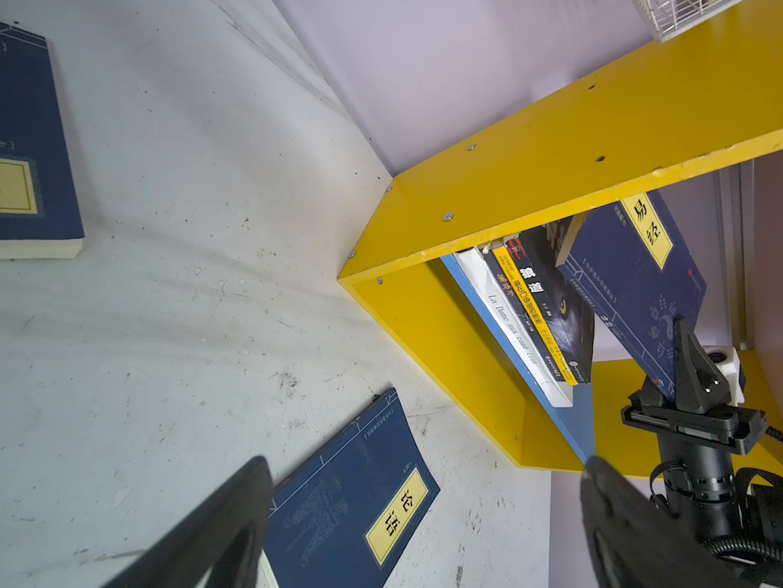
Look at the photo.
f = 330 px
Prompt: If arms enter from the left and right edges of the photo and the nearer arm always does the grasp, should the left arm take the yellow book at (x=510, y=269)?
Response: no

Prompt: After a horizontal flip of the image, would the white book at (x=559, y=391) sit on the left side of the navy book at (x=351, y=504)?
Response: yes

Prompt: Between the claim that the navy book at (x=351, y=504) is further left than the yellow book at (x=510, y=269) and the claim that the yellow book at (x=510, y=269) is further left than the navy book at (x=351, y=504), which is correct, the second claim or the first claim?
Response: the first claim

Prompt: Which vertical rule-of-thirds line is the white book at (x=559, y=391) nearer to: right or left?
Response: right

